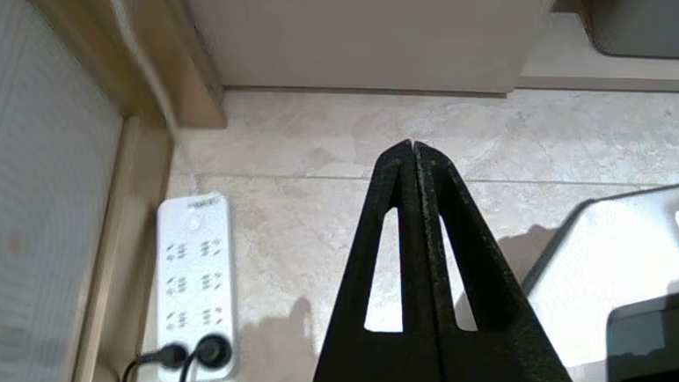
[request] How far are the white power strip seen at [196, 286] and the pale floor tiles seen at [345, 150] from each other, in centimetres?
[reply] 27.3
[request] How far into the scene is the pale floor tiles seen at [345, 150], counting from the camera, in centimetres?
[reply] 81.4
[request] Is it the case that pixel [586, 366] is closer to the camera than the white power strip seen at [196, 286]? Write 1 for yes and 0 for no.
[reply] 1
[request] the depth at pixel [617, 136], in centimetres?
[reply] 79.9
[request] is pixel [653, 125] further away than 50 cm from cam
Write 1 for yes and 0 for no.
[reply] 1
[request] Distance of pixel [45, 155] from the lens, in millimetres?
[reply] 577
